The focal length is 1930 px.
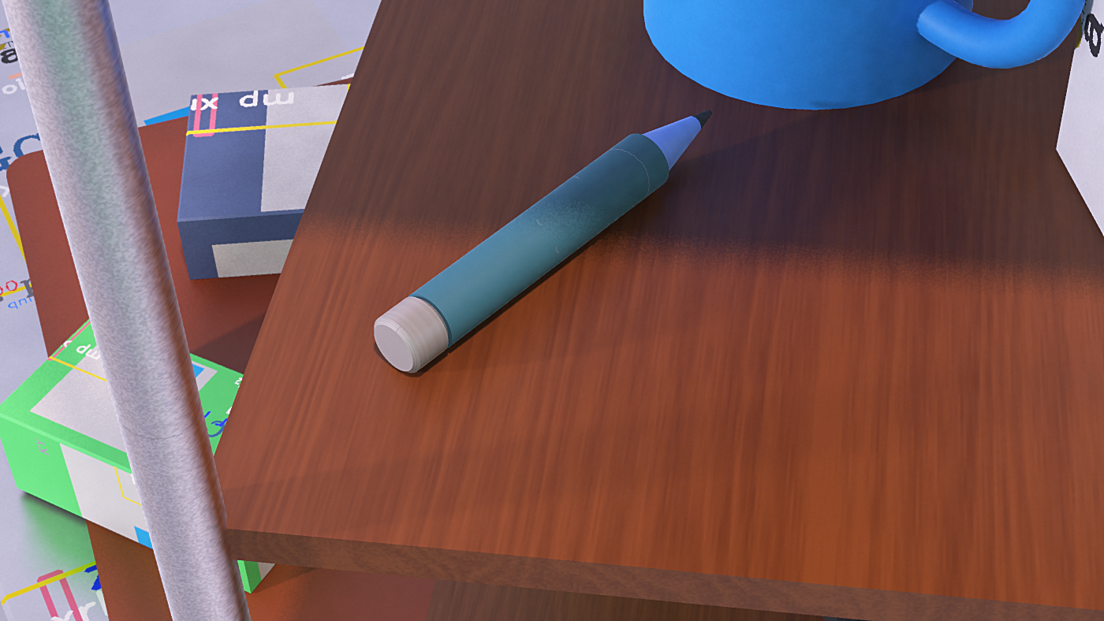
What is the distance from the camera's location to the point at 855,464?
1.126 feet

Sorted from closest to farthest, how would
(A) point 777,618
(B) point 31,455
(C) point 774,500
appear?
(C) point 774,500 < (A) point 777,618 < (B) point 31,455

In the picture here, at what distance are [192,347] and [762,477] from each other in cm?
36.8

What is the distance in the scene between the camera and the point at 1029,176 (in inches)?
15.72

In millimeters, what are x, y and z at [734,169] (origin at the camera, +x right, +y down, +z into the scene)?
(38, -30, 404)

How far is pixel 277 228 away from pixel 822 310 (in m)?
0.345

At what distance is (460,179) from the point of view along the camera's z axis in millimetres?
405

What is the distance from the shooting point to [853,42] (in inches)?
15.99

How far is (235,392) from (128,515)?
0.050 meters

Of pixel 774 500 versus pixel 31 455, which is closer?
pixel 774 500

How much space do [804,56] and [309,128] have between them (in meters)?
0.335

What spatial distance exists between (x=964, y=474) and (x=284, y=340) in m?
0.130

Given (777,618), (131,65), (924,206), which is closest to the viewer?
(924,206)

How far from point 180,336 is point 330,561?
57mm

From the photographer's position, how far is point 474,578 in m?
0.337

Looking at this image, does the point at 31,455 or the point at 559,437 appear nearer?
the point at 559,437

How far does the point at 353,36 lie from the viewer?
806 millimetres

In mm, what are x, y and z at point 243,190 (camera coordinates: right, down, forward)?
(-110, -43, 687)

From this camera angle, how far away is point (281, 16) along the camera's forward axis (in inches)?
32.21

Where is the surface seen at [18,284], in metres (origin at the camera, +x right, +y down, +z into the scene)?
(-0.194, -0.010, 0.701)

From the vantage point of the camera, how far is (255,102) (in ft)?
2.377

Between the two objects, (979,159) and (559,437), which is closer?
(559,437)

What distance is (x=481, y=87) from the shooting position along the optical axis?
0.428 metres
